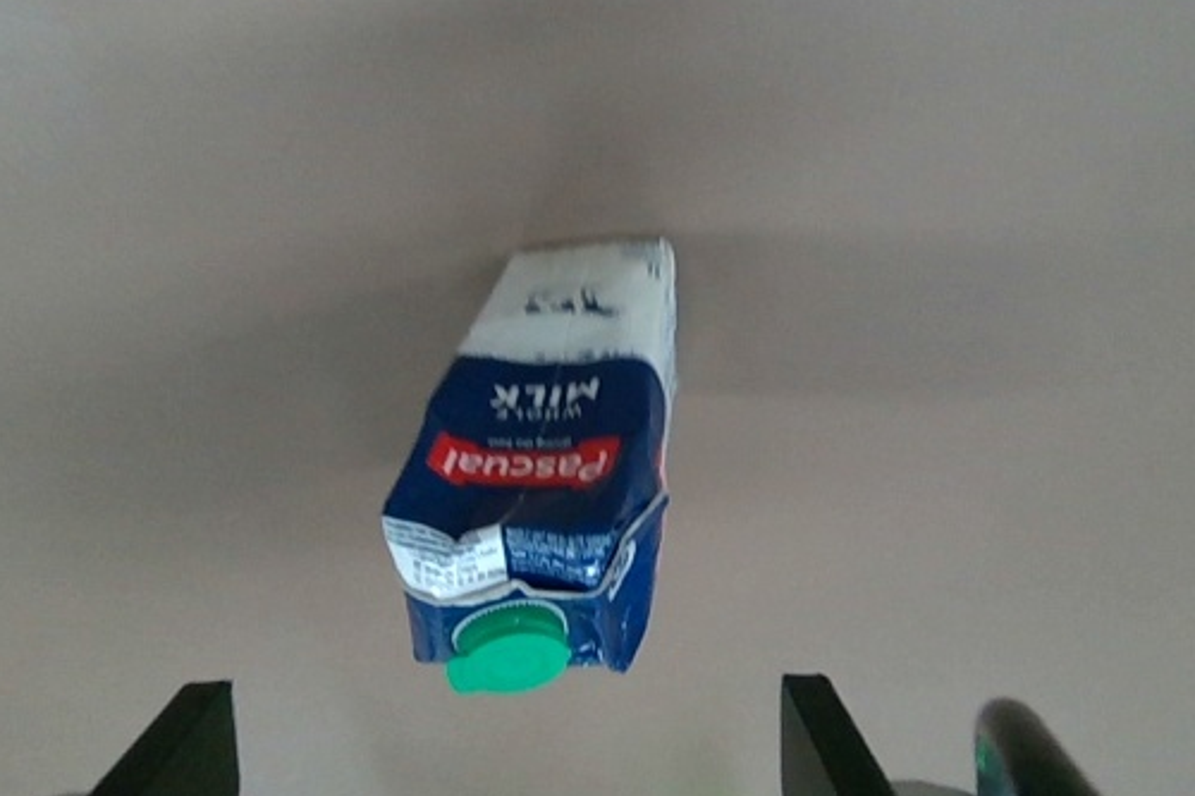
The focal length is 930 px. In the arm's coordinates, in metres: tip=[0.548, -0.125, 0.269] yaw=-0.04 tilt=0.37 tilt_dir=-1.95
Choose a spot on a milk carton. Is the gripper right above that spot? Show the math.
Milk carton: at (524, 507)
Going straight down, the gripper lands at: (616, 215)
Gap right in the picture ≈ -0.011 m
Gap up in the picture ≈ -0.023 m
Picture right, in the arm's axes = (cos(yaw), sin(yaw)) = (cos(-0.04), sin(-0.04)) = (0.999, -0.040)
Picture up, in the arm's axes = (-sin(yaw), cos(yaw)) = (0.040, 0.999)
Move = gap right × picture right + gap up × picture up = -0.011 × (0.999, -0.040) + (-0.023) × (0.040, 0.999) = (-0.012, -0.023) m
New position = tip + move = (0.548, -0.125) + (-0.012, -0.023) = (0.536, -0.148) m
Distance to move = √((-0.012)² + (-0.023)²) = 0.026 m
Lined up (within 0.02 m)? 0.026 ≥ 0.02, so no
